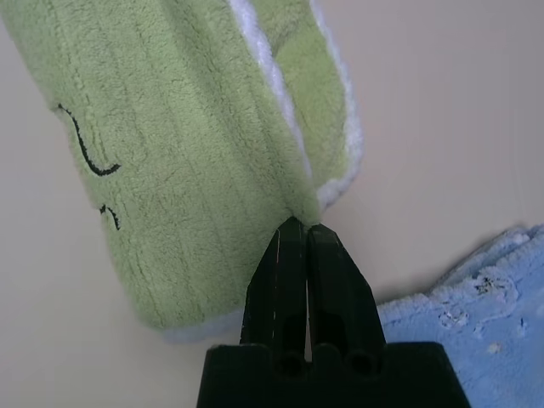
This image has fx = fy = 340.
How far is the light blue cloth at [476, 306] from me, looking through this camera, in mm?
I'd estimate 144mm.
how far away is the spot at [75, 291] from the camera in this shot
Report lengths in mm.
Roughly 127mm.
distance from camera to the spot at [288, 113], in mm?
131mm, roughly.
